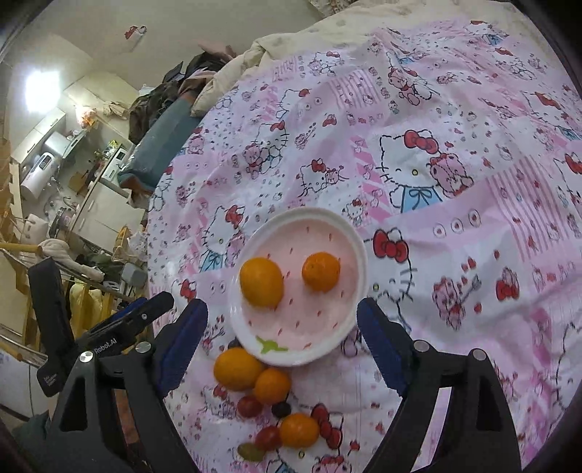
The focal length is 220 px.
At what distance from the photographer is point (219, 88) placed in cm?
67.0

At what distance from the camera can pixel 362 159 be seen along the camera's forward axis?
0.978ft

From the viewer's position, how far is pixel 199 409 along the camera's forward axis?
254 millimetres

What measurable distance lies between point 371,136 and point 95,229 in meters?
2.577

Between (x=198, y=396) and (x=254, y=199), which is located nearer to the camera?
(x=198, y=396)

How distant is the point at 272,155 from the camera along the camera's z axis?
416 millimetres

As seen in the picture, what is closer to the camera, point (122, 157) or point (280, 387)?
point (280, 387)

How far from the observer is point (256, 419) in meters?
0.220

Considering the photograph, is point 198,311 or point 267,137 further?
point 267,137

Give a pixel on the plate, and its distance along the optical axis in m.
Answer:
(354, 237), 0.236 m

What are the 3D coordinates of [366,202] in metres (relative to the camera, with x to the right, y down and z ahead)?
(0.105, -0.050, 0.264)

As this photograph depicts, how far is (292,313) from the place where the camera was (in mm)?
271

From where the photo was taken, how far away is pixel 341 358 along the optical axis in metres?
0.203

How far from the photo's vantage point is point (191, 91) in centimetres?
69.4

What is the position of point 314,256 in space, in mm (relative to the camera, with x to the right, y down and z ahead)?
(36, 16, 246)

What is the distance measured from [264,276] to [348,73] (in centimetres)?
40.0

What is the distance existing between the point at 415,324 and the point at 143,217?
279.5 cm

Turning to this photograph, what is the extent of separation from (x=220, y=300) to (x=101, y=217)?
2.443 metres
